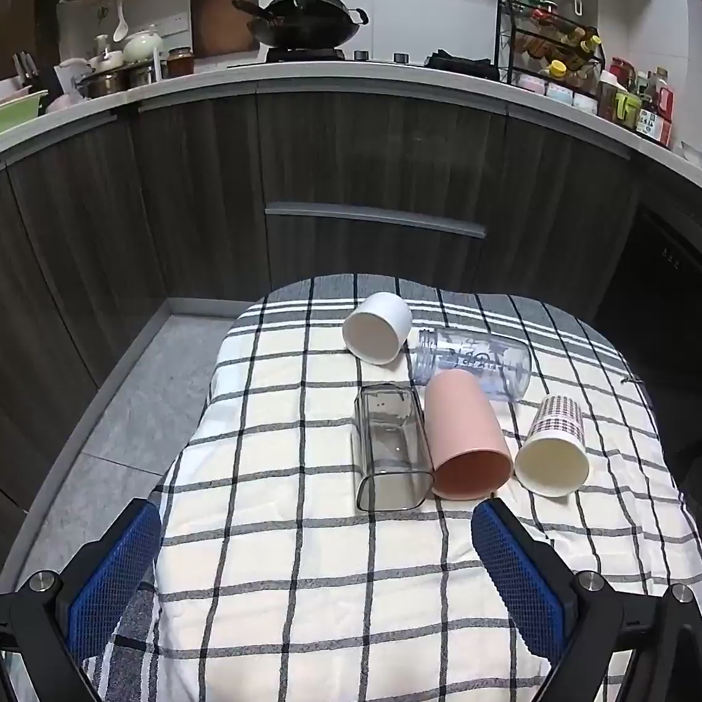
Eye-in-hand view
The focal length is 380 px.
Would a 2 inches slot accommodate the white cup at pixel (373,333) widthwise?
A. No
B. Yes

A

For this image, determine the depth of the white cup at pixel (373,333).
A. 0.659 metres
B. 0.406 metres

B

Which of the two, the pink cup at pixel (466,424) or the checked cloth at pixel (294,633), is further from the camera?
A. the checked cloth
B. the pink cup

B

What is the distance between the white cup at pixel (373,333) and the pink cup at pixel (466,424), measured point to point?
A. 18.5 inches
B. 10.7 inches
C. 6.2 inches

C

